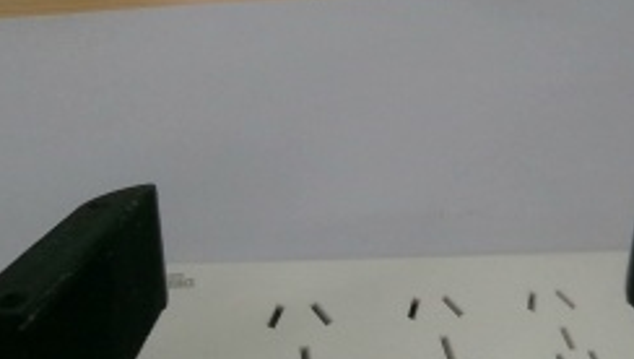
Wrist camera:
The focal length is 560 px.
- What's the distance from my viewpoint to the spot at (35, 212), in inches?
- 7.9 inches
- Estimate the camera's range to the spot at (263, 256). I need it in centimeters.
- 20.8 centimeters
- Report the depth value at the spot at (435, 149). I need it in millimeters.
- 273 millimeters
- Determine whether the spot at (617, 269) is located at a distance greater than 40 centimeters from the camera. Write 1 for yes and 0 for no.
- 0
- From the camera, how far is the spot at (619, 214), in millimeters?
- 268 millimeters
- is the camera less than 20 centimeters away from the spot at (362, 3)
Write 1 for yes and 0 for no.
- 0
